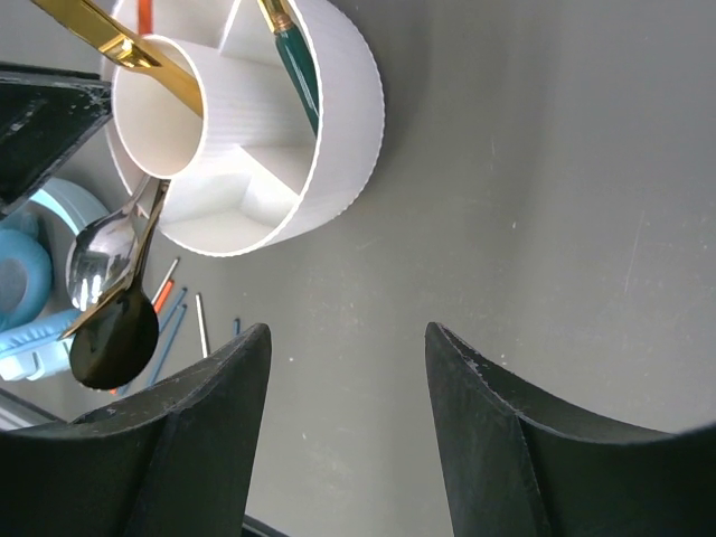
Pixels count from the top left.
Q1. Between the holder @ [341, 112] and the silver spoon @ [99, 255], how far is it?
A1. 14.2 cm

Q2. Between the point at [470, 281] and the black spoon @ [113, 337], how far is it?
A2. 20.1 cm

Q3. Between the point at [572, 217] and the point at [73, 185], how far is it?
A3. 43.5 cm

